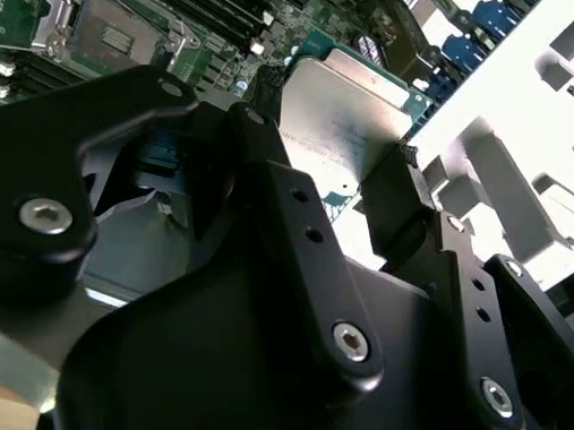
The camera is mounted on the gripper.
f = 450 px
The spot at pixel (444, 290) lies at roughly 9.9 cm from the camera.
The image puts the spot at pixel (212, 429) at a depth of 5.7 cm.
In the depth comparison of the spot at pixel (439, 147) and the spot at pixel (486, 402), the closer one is the spot at pixel (486, 402).
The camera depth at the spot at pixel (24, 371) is 6.3 cm.
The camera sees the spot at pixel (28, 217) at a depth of 6.4 cm.
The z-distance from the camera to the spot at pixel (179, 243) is 36.2 cm.
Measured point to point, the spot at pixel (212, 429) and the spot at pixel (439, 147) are 17.8 cm apart.
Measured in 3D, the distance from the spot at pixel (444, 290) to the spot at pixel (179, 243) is 28.9 cm.
